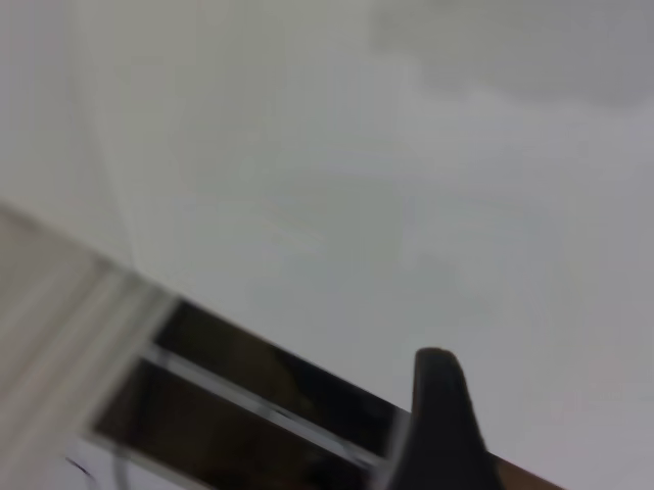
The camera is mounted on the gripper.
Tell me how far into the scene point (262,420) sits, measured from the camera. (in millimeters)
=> Around 1516 mm.
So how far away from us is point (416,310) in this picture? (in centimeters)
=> Around 43.3 cm.
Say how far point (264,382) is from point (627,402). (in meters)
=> Around 1.380 m.
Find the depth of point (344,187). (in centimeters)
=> Around 38.9 cm.
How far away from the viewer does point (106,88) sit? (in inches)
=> Around 15.7 in.
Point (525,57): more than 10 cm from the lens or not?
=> Yes.
